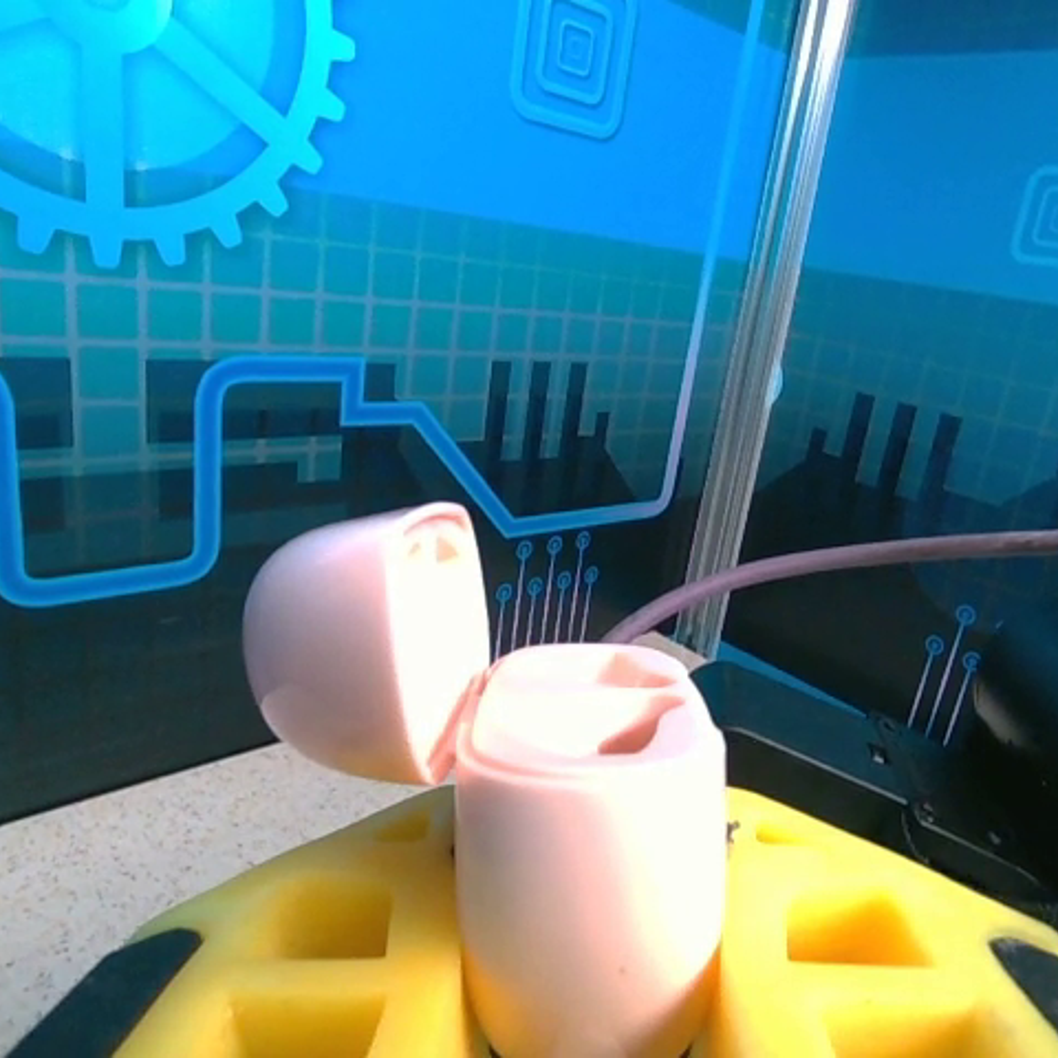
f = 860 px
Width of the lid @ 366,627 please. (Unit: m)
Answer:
0.025
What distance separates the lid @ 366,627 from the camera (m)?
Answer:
0.076
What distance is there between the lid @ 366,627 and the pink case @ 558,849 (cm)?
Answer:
2.6
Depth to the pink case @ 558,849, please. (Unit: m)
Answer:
0.063
